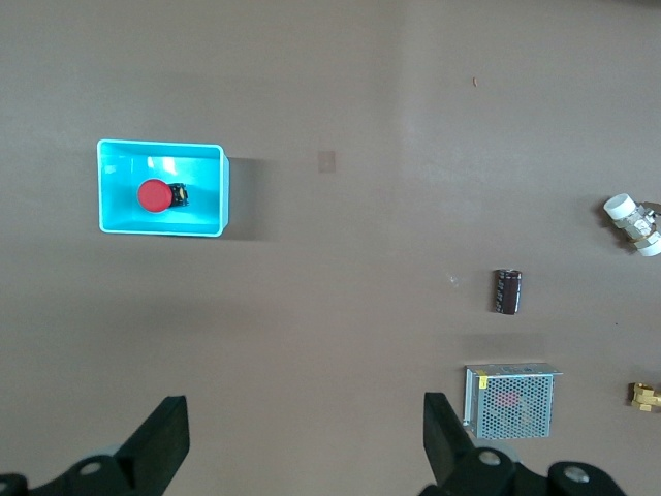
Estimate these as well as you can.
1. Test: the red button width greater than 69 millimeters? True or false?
False
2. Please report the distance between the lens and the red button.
Approximately 458 millimeters
